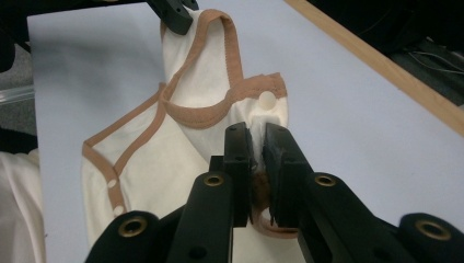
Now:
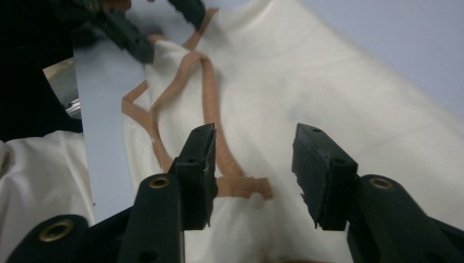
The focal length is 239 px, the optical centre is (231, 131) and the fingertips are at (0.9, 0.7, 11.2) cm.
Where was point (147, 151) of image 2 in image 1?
[102, 193]
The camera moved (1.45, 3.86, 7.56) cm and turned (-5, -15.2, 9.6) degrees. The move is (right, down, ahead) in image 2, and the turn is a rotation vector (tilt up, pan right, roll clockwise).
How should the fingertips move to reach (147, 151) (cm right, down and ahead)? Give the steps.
In image 1: (102, 193)
Lens distortion: small
Without the rotation = (102, 193) rotated by (5, 15.2, -9.6) degrees = (185, 180)
Parallax in x = 185 - 147 = 38 px
Pixels from centre = 185 - 231 = -46 px
Depth = (focal length × move right - pixels from centre × move ahead) / parallax = (239 × 1.45 - (-46) × 7.56) / 38 = (346.55 - (-347.76)) / 38 = 694.31 / 38 = 18.3 cm
Right of the camera = (x - centre x) × depth / focal length = (147 - 231) × 18.3 / 239 = -6.4 cm
Down from the camera = (y - centre y) × depth / focal length = (151 - 131) × 18.3 / 239 = 1.5 cm
From the fingertips = (right, down, depth) - fingertips = (-6.4, 1.5, 18.3) - (0.9, 0.7, 11.2) = (-7.3, 0.8, 7.1) cm
Between the fingers? no
